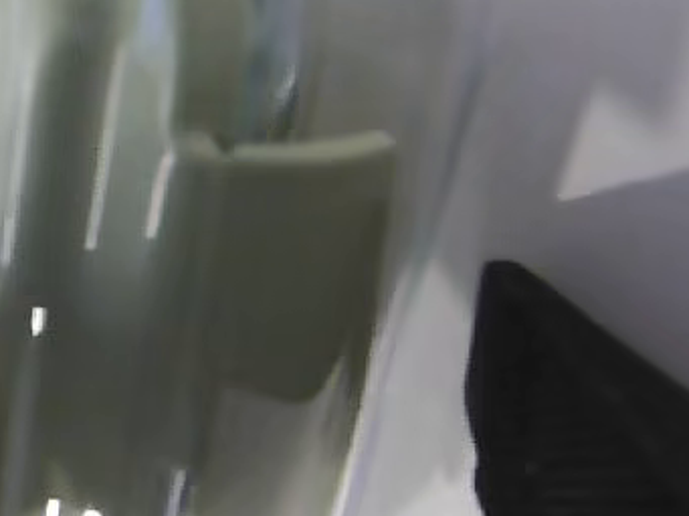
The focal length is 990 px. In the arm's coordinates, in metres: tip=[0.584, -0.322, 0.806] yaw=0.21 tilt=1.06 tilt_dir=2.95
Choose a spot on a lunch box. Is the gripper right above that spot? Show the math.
Lunch box: pixel (104, 81)
Where the gripper would land: (197, 333)
Offset right in the picture ≈ 0.023 m, after correcting for the viewing angle (in raw pixels, the point is left of the landing spot)
Offset up in the picture ≈ 0.032 m
Picture right, in the arm's axes = (cos(yaw), sin(yaw)) = (cos(0.21), sin(0.21)) = (0.978, 0.208)
Picture up, in the arm's axes = (-sin(yaw), cos(yaw)) = (-0.208, 0.978)
Move = offset right * picture right + offset up * picture up = 0.023 * (0.978, 0.208) + 0.032 * (-0.208, 0.978) = (0.016, 0.036) m
Target = tip + move = (0.584, -0.322) + (0.016, 0.036) = (0.600, -0.286) m
Length of the move = sqrt(0.016^2 + 0.036^2) = 0.039 m
Lined up (within 0.02 m)? 0.039 >= 0.02, so no
